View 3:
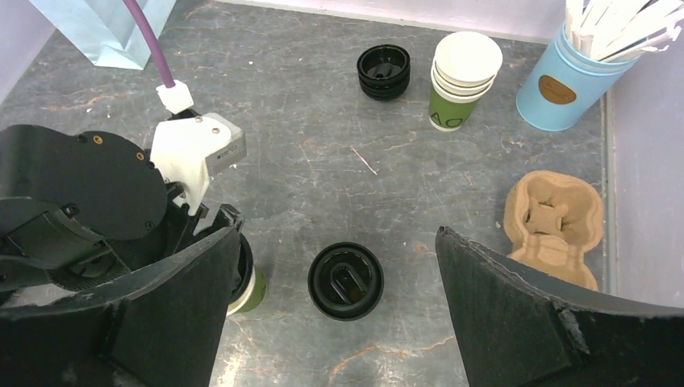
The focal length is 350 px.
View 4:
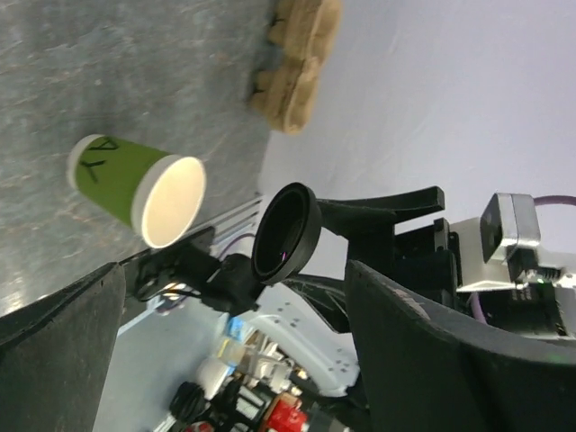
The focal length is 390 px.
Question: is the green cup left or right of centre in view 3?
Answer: right

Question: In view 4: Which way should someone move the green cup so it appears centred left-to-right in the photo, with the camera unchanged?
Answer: right

